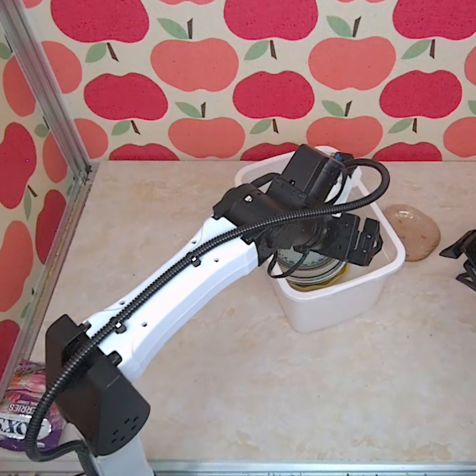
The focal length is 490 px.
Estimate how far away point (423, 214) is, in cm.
111.5
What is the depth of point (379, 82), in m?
1.109
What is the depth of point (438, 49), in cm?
103.6
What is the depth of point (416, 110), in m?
1.158
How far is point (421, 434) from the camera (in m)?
0.837
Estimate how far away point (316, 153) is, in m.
0.577
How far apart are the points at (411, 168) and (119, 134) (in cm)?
72.9
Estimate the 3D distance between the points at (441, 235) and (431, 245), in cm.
3.9
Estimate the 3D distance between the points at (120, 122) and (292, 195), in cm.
74.2
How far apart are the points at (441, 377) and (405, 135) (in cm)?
57.7
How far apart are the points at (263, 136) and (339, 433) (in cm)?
68.8
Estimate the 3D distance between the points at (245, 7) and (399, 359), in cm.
74.4
